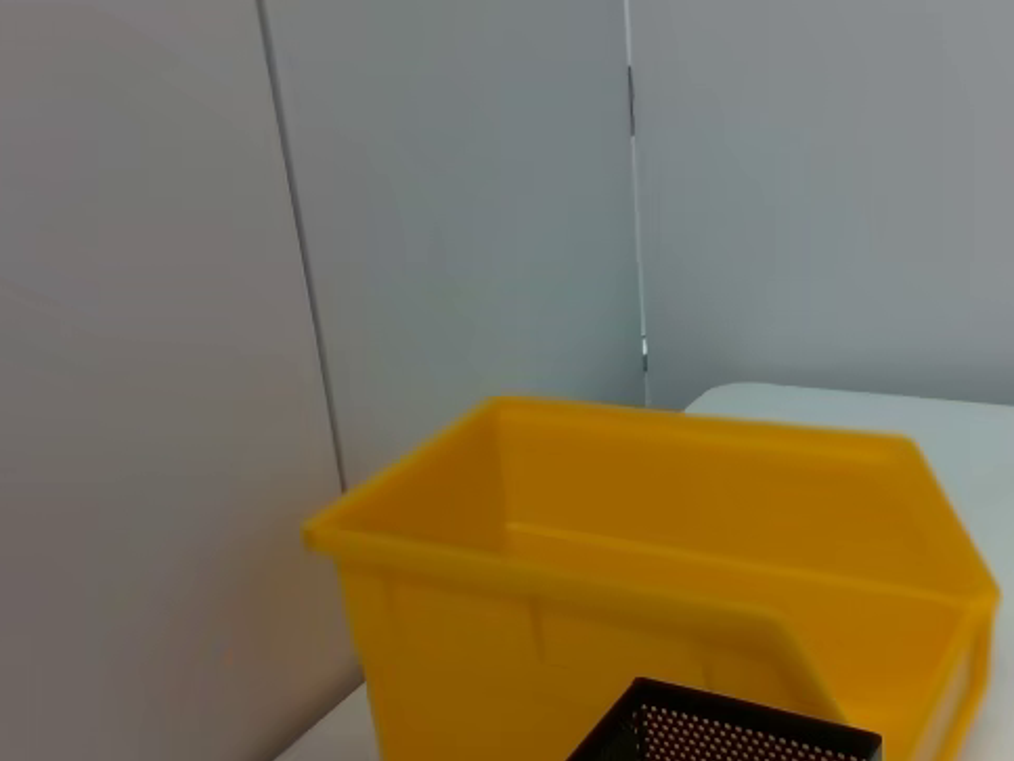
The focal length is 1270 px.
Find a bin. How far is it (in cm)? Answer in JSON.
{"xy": [558, 550], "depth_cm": 56.7}
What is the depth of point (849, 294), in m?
0.846
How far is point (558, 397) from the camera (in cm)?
79.4
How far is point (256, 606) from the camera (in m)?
0.535
